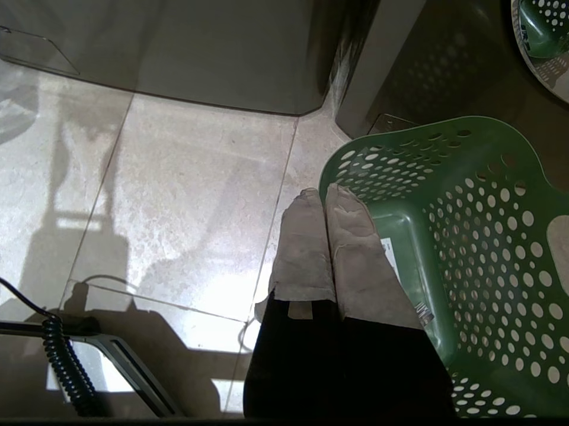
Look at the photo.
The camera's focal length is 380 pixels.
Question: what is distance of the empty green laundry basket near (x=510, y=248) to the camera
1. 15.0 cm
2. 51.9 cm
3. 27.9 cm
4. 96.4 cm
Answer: 2

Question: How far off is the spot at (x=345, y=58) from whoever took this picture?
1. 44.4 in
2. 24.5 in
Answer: 2

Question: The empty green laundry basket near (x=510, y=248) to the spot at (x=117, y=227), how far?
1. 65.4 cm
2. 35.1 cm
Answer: 1

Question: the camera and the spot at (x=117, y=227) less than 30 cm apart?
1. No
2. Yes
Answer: 1

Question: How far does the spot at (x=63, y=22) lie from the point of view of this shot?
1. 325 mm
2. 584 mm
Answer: 2

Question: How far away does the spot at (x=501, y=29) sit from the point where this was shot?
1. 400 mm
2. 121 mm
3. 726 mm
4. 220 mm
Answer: 1

